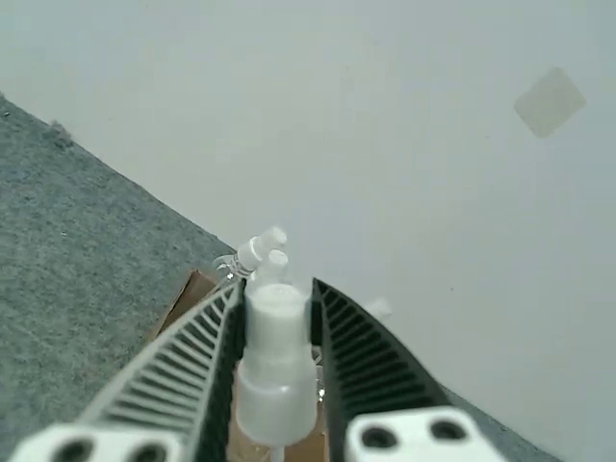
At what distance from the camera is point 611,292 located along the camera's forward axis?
22.14 inches

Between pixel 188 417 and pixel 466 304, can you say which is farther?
pixel 466 304

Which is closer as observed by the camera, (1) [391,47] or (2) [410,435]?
(2) [410,435]

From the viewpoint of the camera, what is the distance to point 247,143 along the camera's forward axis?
55.0 cm

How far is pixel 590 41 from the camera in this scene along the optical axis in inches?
18.09

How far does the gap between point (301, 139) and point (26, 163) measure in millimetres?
308

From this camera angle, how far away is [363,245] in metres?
0.581

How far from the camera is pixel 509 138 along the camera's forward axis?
1.636 ft

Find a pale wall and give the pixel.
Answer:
(385, 115)

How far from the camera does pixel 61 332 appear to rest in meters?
0.356

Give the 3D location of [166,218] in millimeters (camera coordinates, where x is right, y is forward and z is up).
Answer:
(-183, 560, 24)

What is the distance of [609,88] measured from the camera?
0.474 metres

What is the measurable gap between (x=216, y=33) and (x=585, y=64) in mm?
408

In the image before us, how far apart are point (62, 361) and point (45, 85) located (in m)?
0.384

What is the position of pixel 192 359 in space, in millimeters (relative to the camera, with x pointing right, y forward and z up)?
(-26, 96, -27)

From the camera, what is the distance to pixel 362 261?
1.937 ft

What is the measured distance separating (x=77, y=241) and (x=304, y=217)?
0.880 ft

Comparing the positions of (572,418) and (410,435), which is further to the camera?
(572,418)
